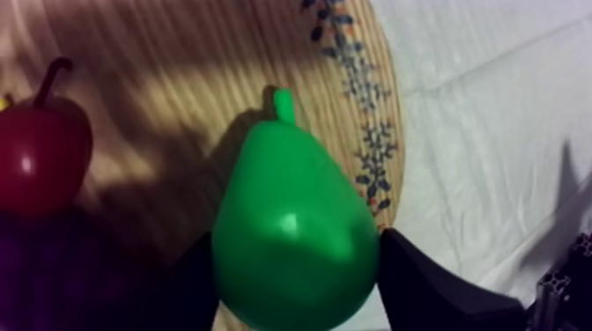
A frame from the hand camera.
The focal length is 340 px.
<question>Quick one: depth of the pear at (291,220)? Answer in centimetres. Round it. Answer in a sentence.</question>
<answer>In camera coordinates, the pear at (291,220) has a depth of 11 centimetres.</answer>
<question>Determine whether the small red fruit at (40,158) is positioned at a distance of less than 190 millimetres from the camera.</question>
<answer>yes</answer>
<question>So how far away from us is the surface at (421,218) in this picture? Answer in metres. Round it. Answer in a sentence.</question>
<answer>Along the camera's viewing axis, the surface at (421,218) is 0.21 metres out.</answer>
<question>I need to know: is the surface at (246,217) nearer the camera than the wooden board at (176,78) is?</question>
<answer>yes</answer>
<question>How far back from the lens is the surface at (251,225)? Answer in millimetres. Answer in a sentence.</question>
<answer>The depth of the surface at (251,225) is 108 millimetres.</answer>
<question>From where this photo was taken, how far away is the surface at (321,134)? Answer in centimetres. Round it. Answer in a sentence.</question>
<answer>In camera coordinates, the surface at (321,134) has a depth of 17 centimetres.</answer>
